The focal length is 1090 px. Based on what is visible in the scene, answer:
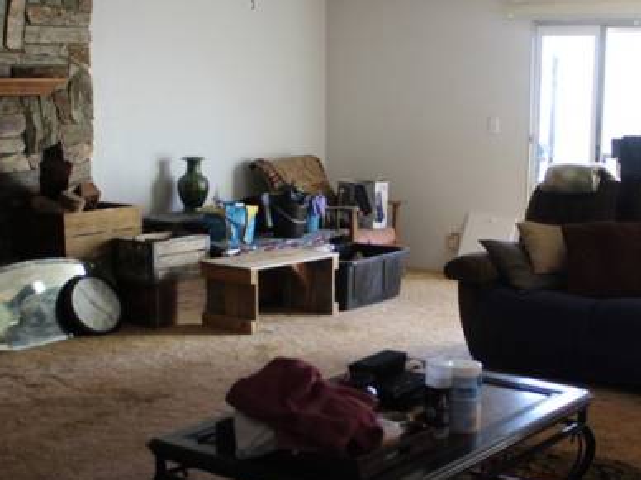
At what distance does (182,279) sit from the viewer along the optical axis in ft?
19.7

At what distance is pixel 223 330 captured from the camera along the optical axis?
589cm

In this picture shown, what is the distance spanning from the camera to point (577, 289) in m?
4.89

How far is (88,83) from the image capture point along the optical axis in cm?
626

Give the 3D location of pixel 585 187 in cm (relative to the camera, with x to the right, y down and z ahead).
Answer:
(127, -25, 522)

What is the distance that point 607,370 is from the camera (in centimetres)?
468

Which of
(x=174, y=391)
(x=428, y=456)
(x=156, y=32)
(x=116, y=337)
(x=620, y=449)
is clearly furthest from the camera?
(x=156, y=32)

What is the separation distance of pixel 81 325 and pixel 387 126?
3195 mm

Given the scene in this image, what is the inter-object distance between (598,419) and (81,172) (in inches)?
131

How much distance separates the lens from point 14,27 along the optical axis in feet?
19.3

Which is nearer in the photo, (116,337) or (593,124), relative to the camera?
(116,337)

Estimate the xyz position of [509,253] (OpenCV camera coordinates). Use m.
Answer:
(0.87, 0.06, 5.03)

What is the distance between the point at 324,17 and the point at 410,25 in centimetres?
72

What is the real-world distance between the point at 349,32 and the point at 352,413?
582 centimetres

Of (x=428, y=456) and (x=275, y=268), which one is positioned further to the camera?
(x=275, y=268)

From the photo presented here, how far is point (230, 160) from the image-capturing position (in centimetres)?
752

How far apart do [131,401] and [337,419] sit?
215 centimetres

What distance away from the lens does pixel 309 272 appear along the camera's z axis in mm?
6349

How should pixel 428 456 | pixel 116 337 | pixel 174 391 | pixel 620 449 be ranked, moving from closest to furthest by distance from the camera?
pixel 428 456, pixel 620 449, pixel 174 391, pixel 116 337

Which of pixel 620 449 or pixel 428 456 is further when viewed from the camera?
pixel 620 449

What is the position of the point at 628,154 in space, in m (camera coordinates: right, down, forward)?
(1.49, -0.41, 5.26)

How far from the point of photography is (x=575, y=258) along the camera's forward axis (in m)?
4.95

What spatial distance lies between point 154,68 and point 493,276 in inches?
115
